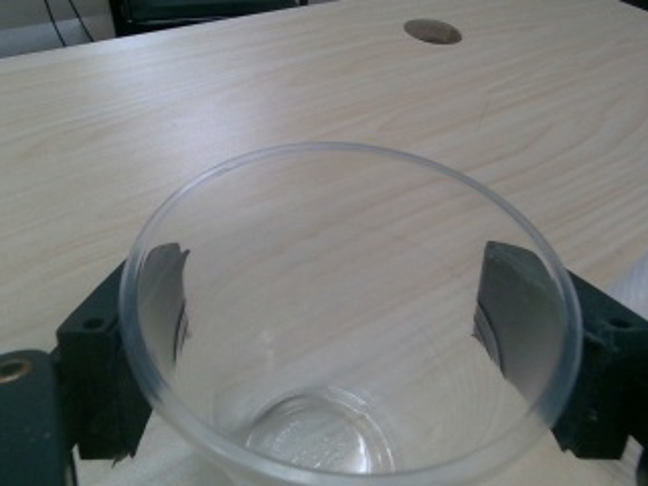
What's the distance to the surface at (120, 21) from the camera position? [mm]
885
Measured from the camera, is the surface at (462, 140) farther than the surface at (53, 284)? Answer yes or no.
Yes.
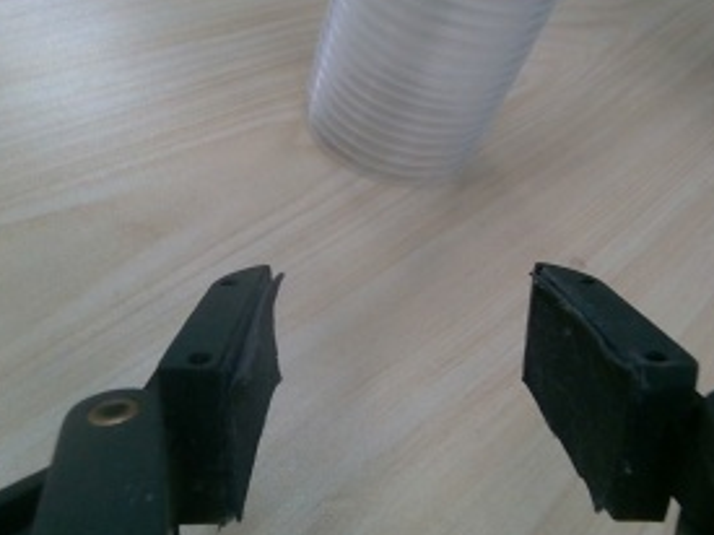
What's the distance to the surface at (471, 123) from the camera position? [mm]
197
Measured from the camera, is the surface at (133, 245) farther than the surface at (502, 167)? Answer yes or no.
No.
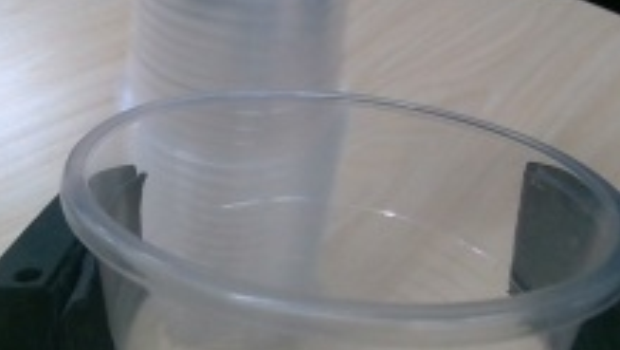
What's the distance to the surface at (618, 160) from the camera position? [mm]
351
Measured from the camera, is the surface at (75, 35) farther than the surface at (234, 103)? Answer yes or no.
Yes.
